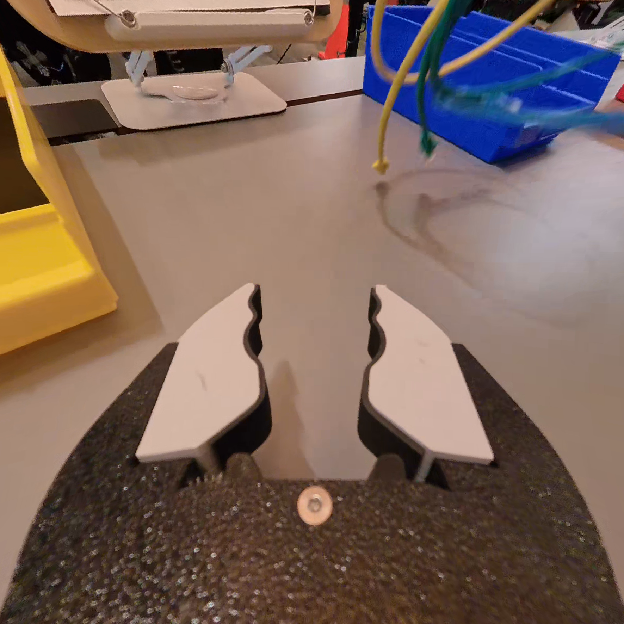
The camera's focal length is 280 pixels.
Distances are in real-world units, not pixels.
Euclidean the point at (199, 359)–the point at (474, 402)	0.076 m.
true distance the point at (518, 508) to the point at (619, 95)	0.872 m.
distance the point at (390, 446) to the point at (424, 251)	0.229 m.
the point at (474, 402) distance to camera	0.071 m.
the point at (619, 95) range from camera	0.539 m.
